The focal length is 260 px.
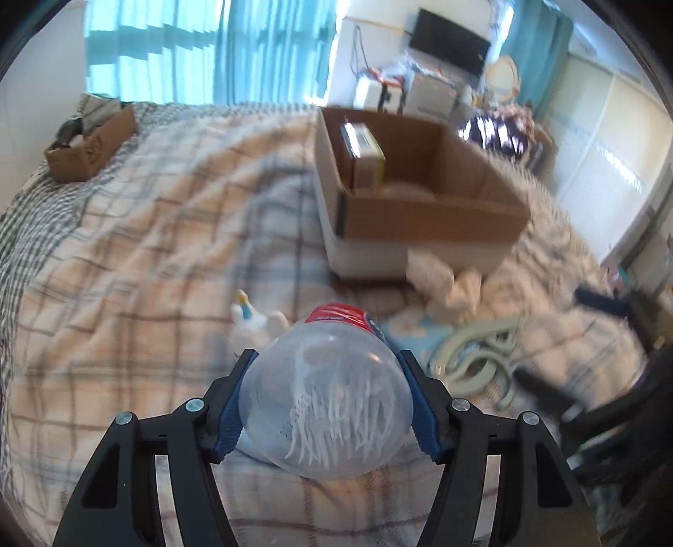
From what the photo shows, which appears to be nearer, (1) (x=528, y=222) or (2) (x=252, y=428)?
(2) (x=252, y=428)

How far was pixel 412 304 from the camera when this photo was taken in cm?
23.6

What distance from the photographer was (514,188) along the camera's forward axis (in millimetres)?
198

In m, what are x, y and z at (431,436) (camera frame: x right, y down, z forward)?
(0.032, 0.046, 0.066)

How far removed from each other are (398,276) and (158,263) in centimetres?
23.2

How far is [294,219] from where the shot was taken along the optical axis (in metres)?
0.287

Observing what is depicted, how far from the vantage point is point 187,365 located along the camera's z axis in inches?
7.13

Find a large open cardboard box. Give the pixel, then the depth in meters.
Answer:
[420,214], 0.175 meters

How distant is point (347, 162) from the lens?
0.680 ft

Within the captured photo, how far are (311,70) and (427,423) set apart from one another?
2.441m

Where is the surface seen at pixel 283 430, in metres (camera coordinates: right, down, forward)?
(-0.015, 0.048, 0.078)

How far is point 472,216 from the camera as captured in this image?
0.578 ft

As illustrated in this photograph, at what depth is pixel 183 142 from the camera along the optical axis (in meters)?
0.359

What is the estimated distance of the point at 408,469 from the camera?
5.22 inches

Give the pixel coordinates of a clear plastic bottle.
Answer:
(326, 400)

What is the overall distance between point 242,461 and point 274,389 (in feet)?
0.303

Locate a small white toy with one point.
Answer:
[252,319]

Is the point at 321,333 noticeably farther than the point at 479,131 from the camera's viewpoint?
No

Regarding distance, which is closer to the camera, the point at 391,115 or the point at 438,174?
the point at 391,115

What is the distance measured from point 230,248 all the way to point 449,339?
0.212 m
